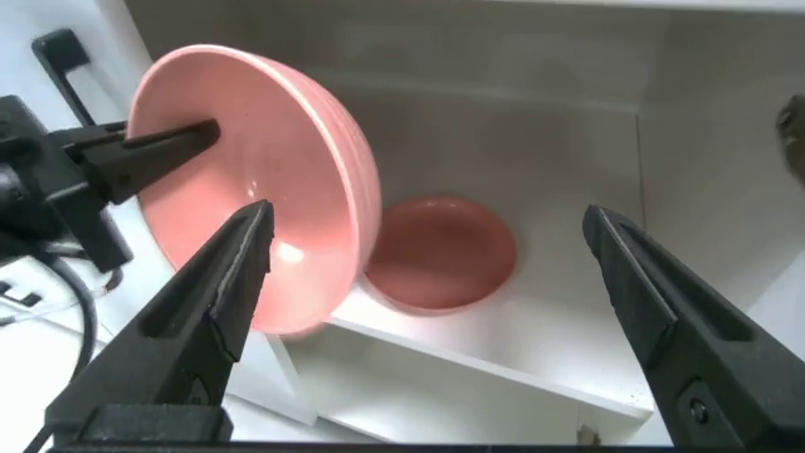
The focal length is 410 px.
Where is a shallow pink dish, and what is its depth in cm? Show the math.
Location: (439, 252)
Edges: (440, 196), (440, 315)
Size in the image = 315 - 196 = 119 px
Actual size ≈ 12.9 cm
Depth = focal length · actual size / size in the image = 410 · 12.9 / 119 = 44.4 cm
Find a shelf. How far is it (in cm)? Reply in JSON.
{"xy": [552, 340], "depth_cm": 37.8}
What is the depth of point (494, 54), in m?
0.646
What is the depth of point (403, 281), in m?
0.422
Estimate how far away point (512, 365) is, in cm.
36.2
